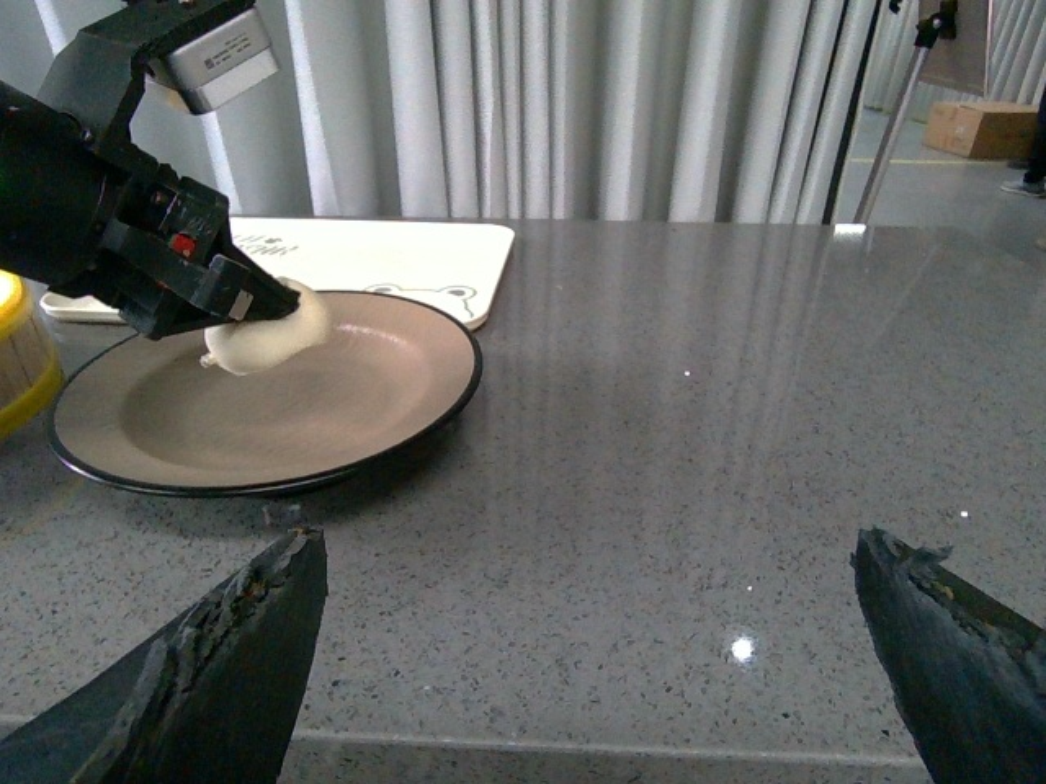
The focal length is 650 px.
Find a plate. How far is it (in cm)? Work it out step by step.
Location: (147, 420)
Edges: (54, 450), (480, 353)
Apparent size = √((480 − 54)² + (450 − 353)²) = 437 px
Actual size ≈ 21.0 cm
Depth = focal length × actual size ÷ apparent size = 650 × 21.0 ÷ 437 = 31.2 cm
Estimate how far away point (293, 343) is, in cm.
34.4
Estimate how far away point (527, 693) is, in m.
0.238
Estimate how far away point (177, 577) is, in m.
0.289
